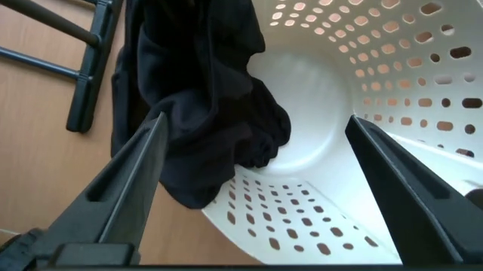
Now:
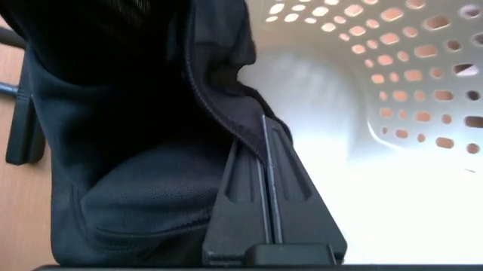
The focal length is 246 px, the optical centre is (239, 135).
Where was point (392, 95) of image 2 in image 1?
[370, 86]
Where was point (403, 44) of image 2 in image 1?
[373, 43]
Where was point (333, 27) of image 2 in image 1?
[323, 31]
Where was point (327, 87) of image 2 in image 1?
[321, 81]
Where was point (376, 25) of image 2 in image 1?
[352, 29]
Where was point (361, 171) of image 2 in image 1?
[347, 151]
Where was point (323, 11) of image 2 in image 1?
[313, 18]
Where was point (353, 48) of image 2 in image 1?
[340, 48]
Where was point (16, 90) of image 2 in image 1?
[78, 74]
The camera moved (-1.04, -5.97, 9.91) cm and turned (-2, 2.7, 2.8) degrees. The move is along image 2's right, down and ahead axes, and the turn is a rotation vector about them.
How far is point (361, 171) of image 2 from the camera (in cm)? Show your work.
Match in image 1: (347, 151)
Lens distortion: small
Without the rotation = (347, 151) rotated by (2, -2.7, -2.8) degrees = (334, 137)
Shift in y = 137 - 171 = -34 px
Pixels from centre = 137 - 135 = 2 px
Depth = (focal length × move down - pixels from centre × move ahead) / shift = (246 × (-5.97) - 2 × 9.91) / (-34) = (-1468.62 - 19.82) / (-34) = -1488.44 / (-34) = 43.8 cm
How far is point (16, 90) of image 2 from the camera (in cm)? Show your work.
Match in image 1: (78, 74)
Lens distortion: small
Without the rotation = (78, 74) rotated by (2, -2.7, -2.8) degrees = (56, 71)
Shift in x = 56 - 16 = 40 px
Pixels from centre = 56 - 239 = -183 px
Depth = (focal length × move right - pixels from centre × move ahead) / shift = (246 × (-1.04) - (-183) × 9.91) / 40 = (-255.84 - (-1813.53)) / 40 = 1557.69 / 40 = 38.9 cm
